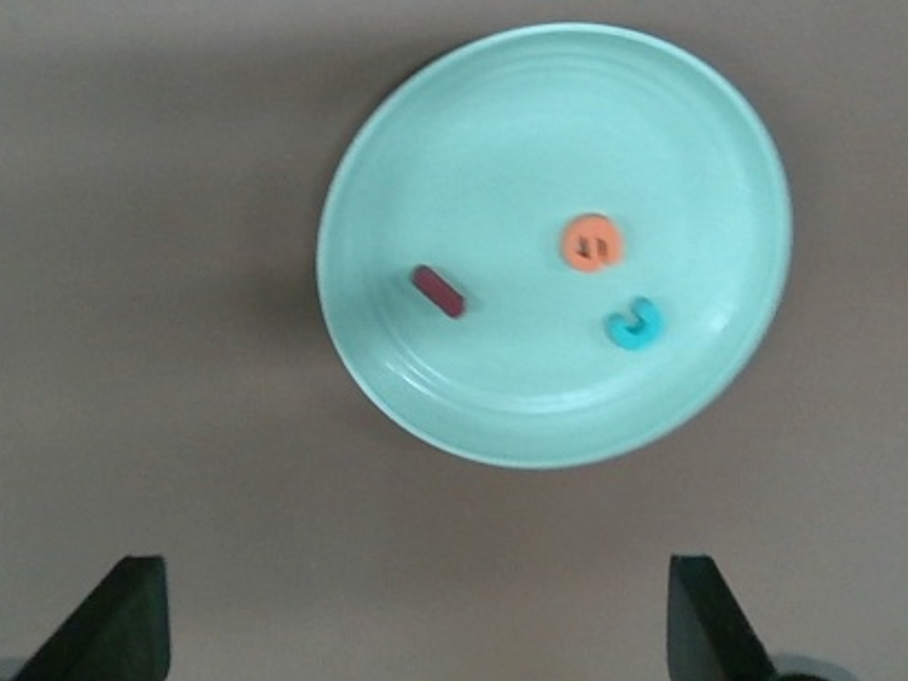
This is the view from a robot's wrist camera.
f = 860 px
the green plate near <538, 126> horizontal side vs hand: Right.
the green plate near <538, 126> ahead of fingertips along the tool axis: 19.8 cm.
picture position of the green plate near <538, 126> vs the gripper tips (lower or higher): Higher.
